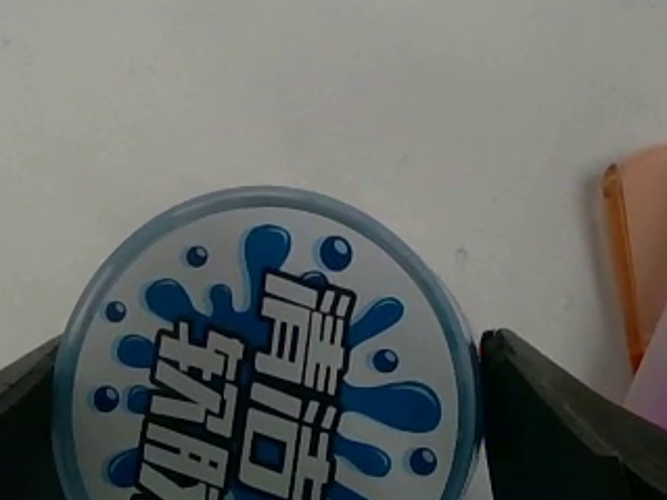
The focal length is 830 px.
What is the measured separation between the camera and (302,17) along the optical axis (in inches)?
8.03

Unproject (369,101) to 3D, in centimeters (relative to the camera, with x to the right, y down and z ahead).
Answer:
(0.8, -3.5, 19.6)

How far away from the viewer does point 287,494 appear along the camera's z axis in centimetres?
11.4

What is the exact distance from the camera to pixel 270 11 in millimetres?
206

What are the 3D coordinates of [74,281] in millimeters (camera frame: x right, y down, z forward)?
(-66, 8, 209)

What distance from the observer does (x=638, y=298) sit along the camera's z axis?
163 millimetres

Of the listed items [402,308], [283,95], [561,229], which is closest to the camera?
[402,308]

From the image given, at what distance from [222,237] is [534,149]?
9.3 cm

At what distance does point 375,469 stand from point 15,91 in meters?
0.161

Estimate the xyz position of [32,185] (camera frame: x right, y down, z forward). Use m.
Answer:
(-0.080, -0.017, 0.217)

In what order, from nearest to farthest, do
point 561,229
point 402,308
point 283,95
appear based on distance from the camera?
point 402,308 < point 561,229 < point 283,95

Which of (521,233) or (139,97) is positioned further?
(139,97)

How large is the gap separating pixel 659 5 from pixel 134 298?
5.26 inches

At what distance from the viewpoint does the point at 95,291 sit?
11.8 centimetres

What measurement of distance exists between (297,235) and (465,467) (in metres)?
0.040

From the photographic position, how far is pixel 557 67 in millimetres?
185

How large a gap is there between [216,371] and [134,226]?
10.0cm

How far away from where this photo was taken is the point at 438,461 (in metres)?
0.114

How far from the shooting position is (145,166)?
209 millimetres

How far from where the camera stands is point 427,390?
0.377 feet

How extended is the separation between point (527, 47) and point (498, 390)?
0.090m
